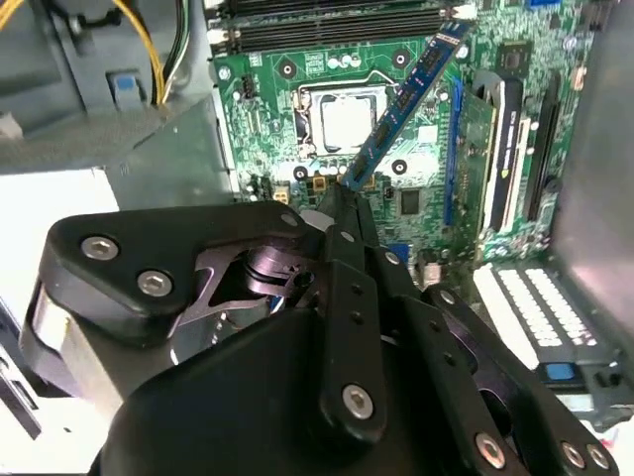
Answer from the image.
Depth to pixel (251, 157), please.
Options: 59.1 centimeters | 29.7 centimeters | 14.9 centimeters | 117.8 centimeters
29.7 centimeters

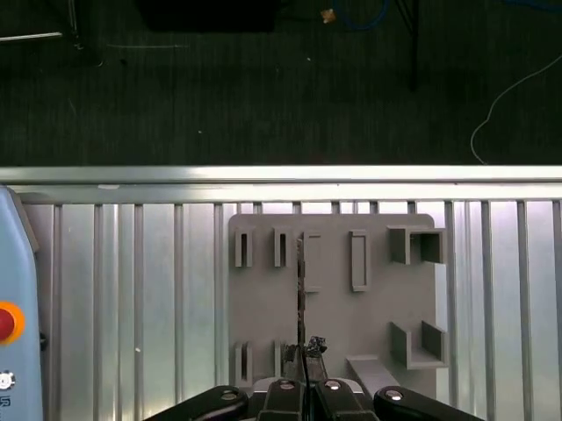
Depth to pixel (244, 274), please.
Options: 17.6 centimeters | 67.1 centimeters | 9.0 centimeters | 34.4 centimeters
34.4 centimeters

